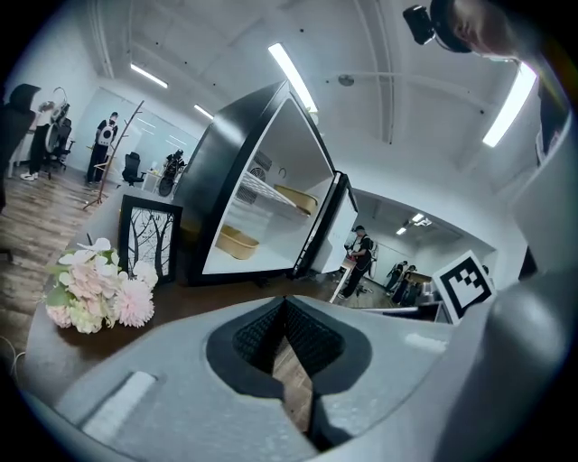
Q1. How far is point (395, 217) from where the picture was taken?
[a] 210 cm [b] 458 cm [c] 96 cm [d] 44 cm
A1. b

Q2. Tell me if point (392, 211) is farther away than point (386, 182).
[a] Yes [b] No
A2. a

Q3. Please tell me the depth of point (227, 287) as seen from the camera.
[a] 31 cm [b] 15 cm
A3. a

